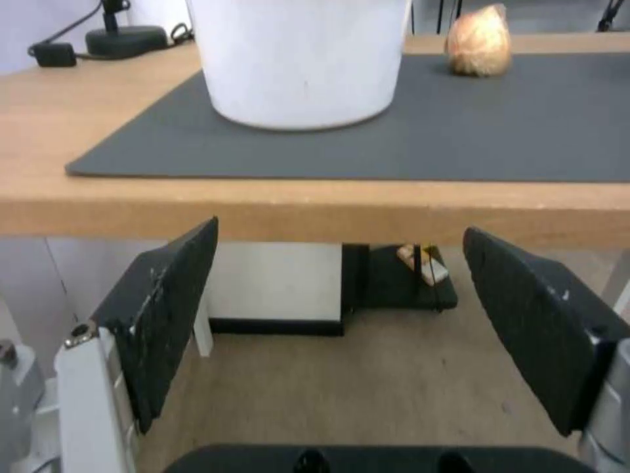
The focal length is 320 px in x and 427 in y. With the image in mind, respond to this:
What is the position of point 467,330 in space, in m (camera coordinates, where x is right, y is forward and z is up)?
(0.567, 1.178, -0.254)

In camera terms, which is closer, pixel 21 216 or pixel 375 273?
pixel 21 216

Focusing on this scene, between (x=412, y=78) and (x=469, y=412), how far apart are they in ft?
2.740

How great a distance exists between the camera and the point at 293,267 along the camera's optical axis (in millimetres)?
1088

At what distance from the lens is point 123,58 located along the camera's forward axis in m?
0.572

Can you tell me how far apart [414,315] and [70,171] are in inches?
46.41

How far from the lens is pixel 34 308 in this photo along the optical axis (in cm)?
93.5

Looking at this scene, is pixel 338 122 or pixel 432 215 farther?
pixel 338 122

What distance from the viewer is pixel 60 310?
1024 mm

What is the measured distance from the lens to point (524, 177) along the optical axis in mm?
225

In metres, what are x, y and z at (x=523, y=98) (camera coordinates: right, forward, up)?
(0.238, 0.361, 0.119)

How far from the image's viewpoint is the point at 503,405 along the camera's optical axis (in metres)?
0.972

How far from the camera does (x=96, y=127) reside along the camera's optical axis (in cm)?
31.4

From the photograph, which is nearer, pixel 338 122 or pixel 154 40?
pixel 338 122

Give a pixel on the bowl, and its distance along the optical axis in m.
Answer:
(298,60), 0.251 m

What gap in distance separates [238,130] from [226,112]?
0.017 metres

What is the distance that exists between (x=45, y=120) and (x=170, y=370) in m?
0.356

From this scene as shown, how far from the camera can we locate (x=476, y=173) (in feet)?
0.751
